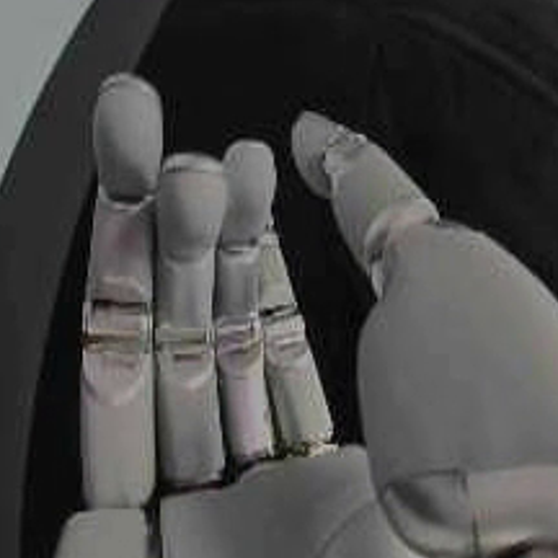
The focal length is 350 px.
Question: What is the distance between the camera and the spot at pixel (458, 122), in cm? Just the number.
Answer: 83.8

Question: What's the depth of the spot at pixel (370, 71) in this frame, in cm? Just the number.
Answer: 82.6

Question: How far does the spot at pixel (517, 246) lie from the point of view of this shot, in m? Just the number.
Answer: 0.784

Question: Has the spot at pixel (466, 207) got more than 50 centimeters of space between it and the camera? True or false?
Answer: true

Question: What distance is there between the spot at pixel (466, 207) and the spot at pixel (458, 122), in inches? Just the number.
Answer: 8.3

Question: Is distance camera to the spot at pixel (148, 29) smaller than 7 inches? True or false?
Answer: false

